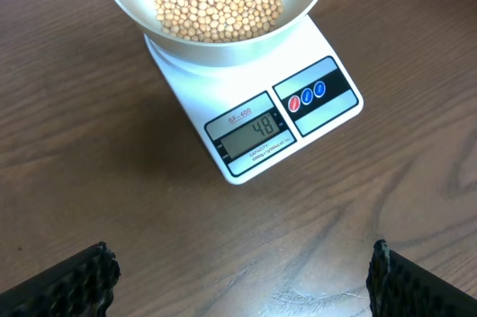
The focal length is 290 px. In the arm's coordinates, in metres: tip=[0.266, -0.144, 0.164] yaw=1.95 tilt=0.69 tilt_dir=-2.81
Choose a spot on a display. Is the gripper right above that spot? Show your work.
Display: at (256, 134)
Spot straight below the gripper: (235, 243)
Error right in the image ≈ 0.017 m
Error up in the image ≈ 0.098 m
Image right, in the arm's axes = (cos(yaw), sin(yaw)) = (cos(1.95), sin(1.95)) = (-0.370, 0.929)
Image up, in the arm's axes = (-sin(yaw), cos(yaw)) = (-0.929, -0.370)
Move = error right × image right + error up × image up = 0.017 × (-0.370, 0.929) + 0.098 × (-0.929, -0.370) = (-0.097, -0.020) m
Goal = tip + move = (0.266, -0.144) + (-0.097, -0.020) = (0.169, -0.164) m
Length of the move = √((-0.097)² + (-0.020)²) = 0.099 m
Lined up (within 0.02 m)? 0.099 ≥ 0.02, so no
